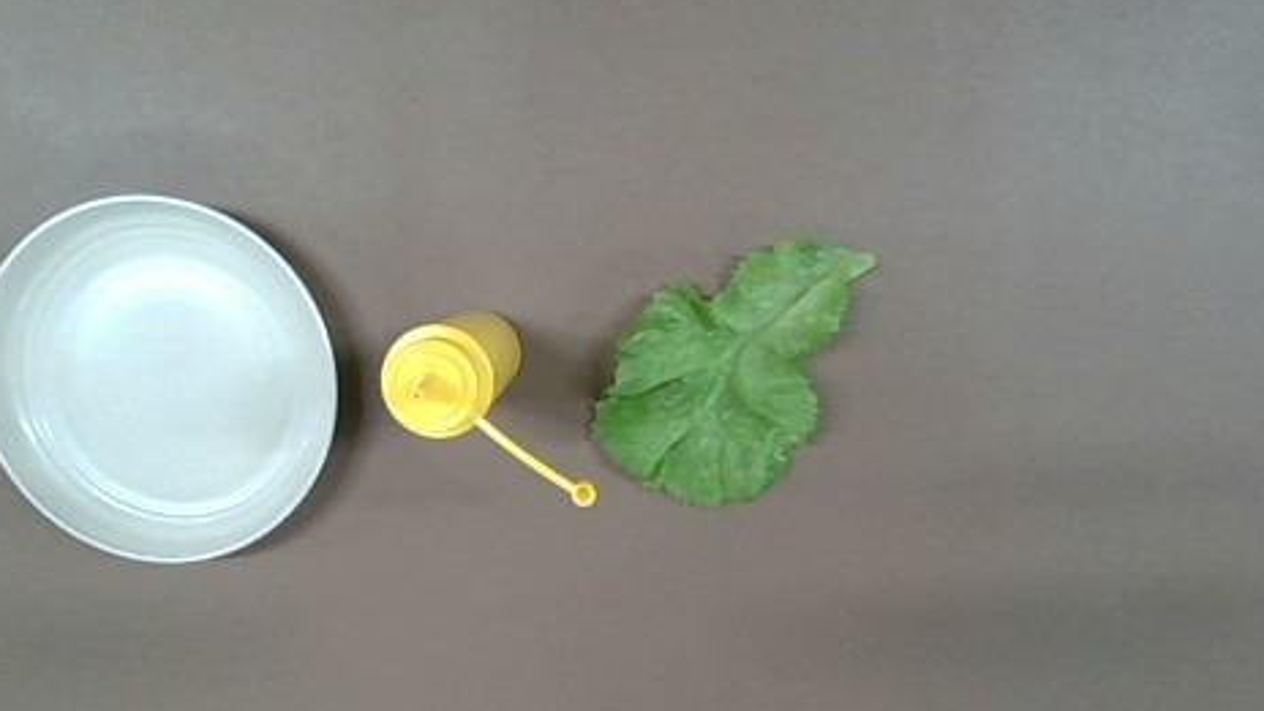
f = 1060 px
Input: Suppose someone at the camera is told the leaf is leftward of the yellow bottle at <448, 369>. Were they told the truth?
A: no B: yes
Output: A: no
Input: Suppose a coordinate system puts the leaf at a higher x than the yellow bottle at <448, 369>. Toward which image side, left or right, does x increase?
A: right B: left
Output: A: right
